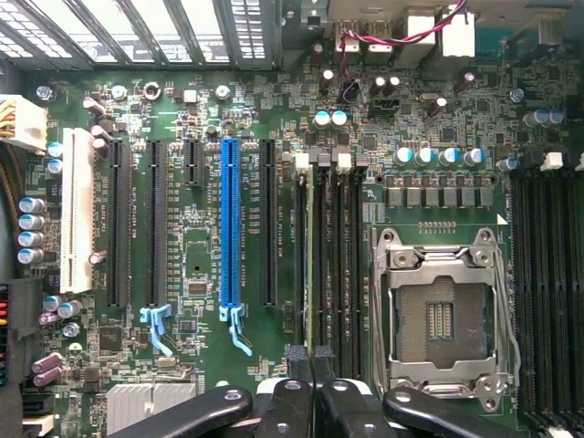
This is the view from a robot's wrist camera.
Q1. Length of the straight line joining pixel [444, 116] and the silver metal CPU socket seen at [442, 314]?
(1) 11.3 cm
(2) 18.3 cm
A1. 1

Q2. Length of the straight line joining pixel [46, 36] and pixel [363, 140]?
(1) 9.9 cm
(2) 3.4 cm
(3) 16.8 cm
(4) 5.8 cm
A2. 3

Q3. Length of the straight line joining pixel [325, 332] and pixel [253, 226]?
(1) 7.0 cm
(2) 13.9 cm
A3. 1

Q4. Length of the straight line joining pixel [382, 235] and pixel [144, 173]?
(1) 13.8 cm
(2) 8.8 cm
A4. 1

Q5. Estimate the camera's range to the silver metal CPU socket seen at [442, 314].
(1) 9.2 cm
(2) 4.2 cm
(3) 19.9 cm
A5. 3

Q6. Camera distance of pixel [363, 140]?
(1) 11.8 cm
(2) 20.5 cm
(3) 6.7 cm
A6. 2

